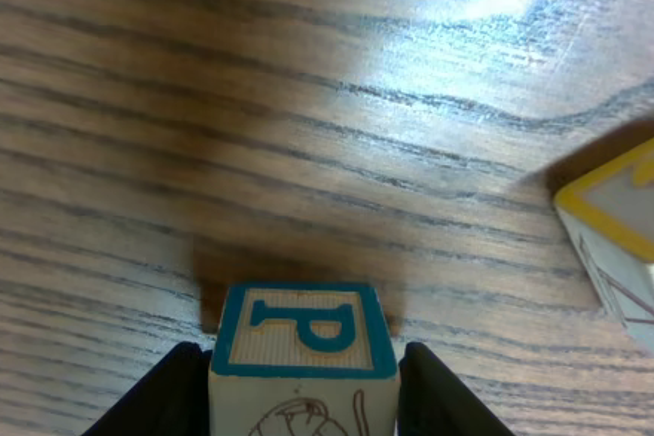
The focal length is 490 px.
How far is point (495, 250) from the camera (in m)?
0.10
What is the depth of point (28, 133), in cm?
9.0
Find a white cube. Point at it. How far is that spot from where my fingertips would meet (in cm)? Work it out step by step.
Where the fingertips would meet: at (285, 370), depth: about 9.5 cm
White cube: at (303, 371), depth: about 7.8 cm
Forward = object depth - fingertip depth = 7.8 - 9.5 = -1.7 cm
Right of the fingertips: about 0.3 cm
Down from the fingertips: about -0.6 cm
Straight-line distance = sqrt(forward^2 + right^2 + down^2) = sqrt((-1.7)^2 + 0.3^2 + (-0.6)^2) = 1.8 cm
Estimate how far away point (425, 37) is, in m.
0.08
